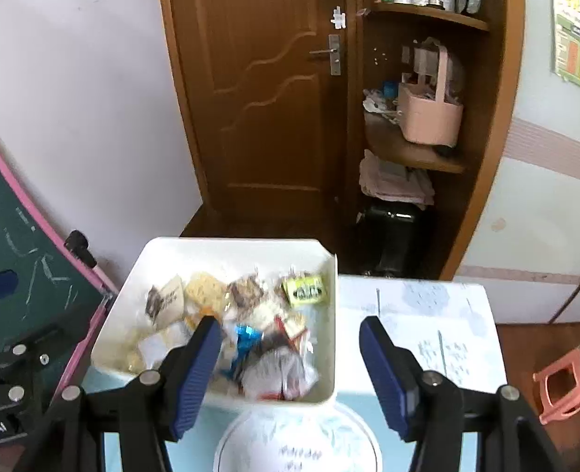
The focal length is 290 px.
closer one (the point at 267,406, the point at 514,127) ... The point at 267,406
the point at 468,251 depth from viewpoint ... 79.8 centimeters
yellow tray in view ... No
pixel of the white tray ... 221,246
